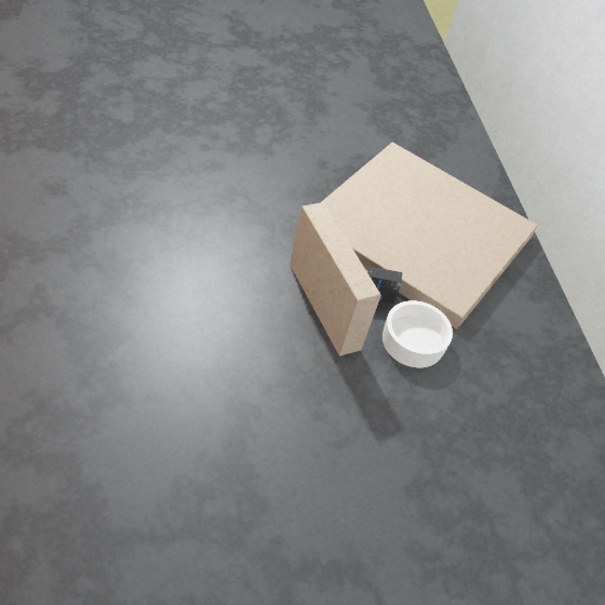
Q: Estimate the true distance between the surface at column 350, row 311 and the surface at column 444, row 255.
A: 18.4 centimetres
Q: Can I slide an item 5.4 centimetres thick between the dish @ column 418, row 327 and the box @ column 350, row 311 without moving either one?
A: no
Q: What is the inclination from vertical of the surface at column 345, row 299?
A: 0°
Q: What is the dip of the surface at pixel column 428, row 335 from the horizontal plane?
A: 0°
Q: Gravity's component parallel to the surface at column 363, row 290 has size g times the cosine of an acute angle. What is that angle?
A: 90°
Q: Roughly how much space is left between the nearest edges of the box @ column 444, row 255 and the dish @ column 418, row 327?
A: 1.3 centimetres
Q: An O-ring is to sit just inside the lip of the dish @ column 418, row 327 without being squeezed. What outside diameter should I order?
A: 5.8 centimetres
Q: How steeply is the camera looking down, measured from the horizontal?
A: 49°
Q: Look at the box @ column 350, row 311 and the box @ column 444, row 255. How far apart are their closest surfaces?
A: 3.0 centimetres
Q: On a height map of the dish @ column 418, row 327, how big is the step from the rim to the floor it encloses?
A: 1.9 centimetres
